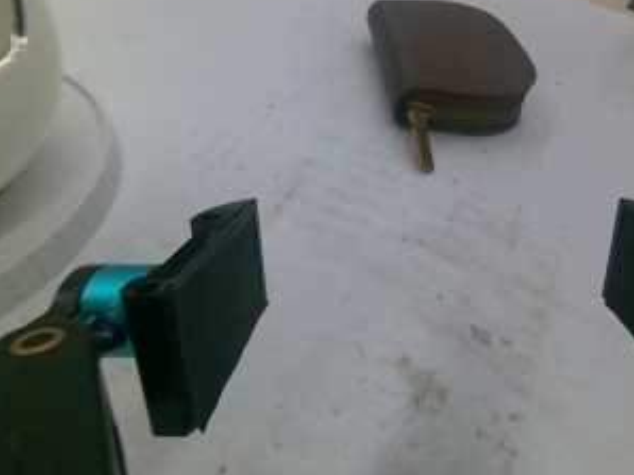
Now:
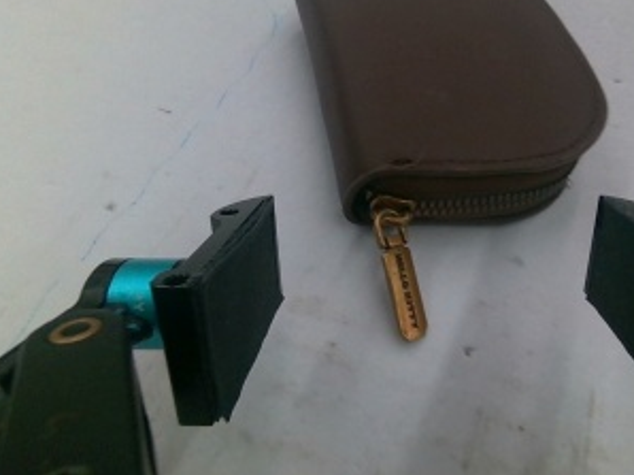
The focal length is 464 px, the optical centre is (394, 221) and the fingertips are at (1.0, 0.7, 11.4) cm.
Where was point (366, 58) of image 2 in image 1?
[408, 43]
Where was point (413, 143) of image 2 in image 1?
[431, 76]
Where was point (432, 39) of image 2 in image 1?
[444, 38]
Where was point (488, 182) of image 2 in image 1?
[470, 101]
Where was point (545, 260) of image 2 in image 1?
[502, 154]
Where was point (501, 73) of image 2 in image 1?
[481, 54]
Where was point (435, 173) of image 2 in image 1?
[442, 90]
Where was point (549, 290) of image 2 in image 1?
[502, 174]
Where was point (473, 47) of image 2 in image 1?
[466, 43]
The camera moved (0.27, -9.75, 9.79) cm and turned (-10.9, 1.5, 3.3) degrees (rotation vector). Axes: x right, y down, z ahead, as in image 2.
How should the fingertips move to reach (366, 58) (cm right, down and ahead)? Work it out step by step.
Same point in image 1: (408, 43)
Lens distortion: small
Without the rotation = (408, 43) rotated by (10.9, -1.5, -3.3) degrees = (383, -68)
Disparity in y = -68 − 58 = -126 px
Pixels from centre = -68 − 221 = -289 px
Depth = (focal length × move down − pixels from centre × move ahead) ÷ disparity = (464 × (-9.75) − (-289) × 9.79) ÷ (-126) = (-4524 − (-2829.31)) ÷ (-126) = -1694.69 ÷ (-126) = 13.4 cm
Right of the camera = (x − centre x) × depth ÷ focal length = (366 − 394) × 13.4 ÷ 464 = -0.8 cm
Down from the camera = (y − centre y) × depth ÷ focal length = (58 − 221) × 13.4 ÷ 464 = -4.7 cm
Offset = (right, down, depth) − fingertips = (-0.8, -4.7, 13.4) − (1.0, 0.7, 11.4) = (-1.8, -5.4, 2.0) cm
Is that point where the fingertips would close? no
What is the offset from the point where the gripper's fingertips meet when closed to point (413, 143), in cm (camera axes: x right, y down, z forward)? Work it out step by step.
Same point in image 1: (431, 76)
Lens distortion: small
Without the rotation = (431, 76) rotated by (10.9, -1.5, -3.3) degrees = (410, -30)
Disparity in y = -30 − 143 = -173 px
Pixels from centre = -30 − 221 = -251 px
Depth = (focal length × move down − pixels from centre × move ahead) ÷ disparity = (464 × (-9.75) − (-251) × 9.79) ÷ (-173) = (-4524 − (-2457.29)) ÷ (-173) = -2066.71 ÷ (-173) = 11.9 cm
Right of the camera = (x − centre x) × depth ÷ focal length = (413 − 394) × 11.9 ÷ 464 = 0.5 cm
Down from the camera = (y − centre y) × depth ÷ focal length = (143 − 221) × 11.9 ÷ 464 = -2.0 cm
Offset = (right, down, depth) − fingertips = (0.5, -2.0, 11.9) − (1.0, 0.7, 11.4) = (-0.5, -2.7, 0.5) cm
Is that point where the fingertips would close? no
